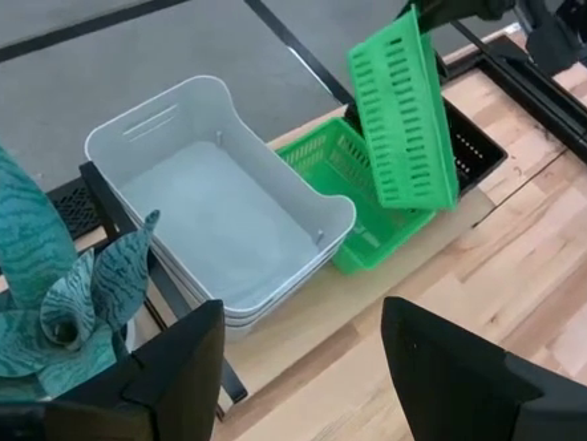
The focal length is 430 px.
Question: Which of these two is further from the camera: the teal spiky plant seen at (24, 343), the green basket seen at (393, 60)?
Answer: green basket

